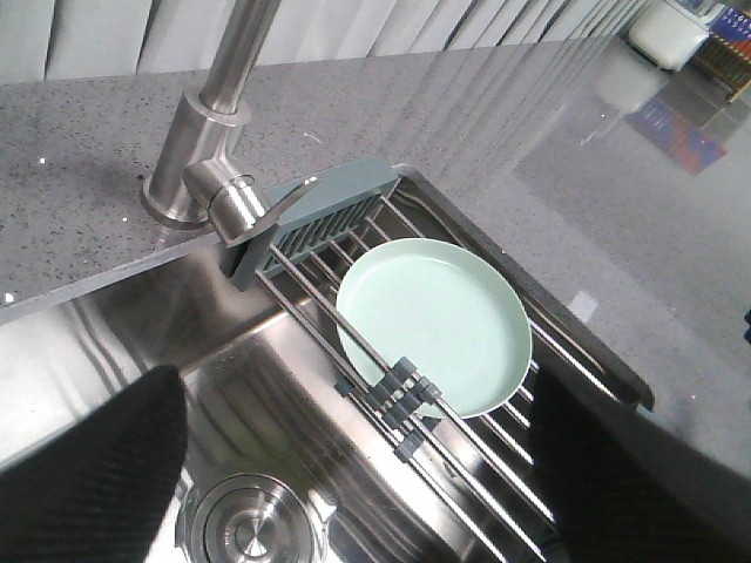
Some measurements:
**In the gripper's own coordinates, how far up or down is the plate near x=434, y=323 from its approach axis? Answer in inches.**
It's 7.6 in down.

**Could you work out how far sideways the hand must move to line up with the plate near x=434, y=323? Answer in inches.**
Close to 3.0 in to the right.

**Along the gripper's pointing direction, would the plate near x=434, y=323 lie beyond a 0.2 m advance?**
yes

